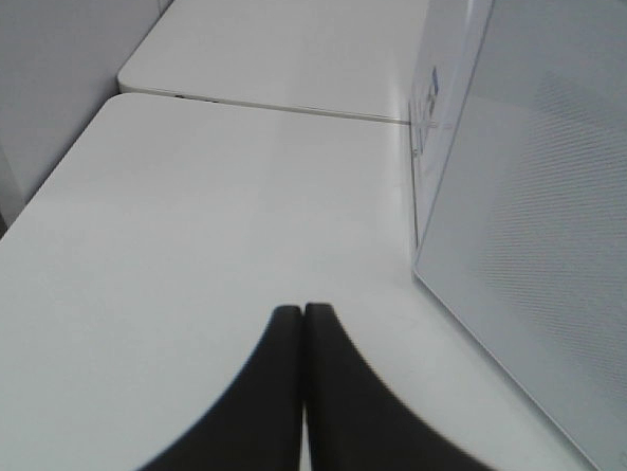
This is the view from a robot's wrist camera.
Check whether the distance from the camera to the surface at (170, 77) exceeds 1000 mm. Return a boolean.
Answer:
False
I need to know which of the door @ (541, 250) and the surface at (251, 348) is farther from the camera.
Answer:
The surface at (251, 348).
How much deeper does the surface at (210, 11) sit in the image than the surface at (496, 430)?
Answer:
442 mm.
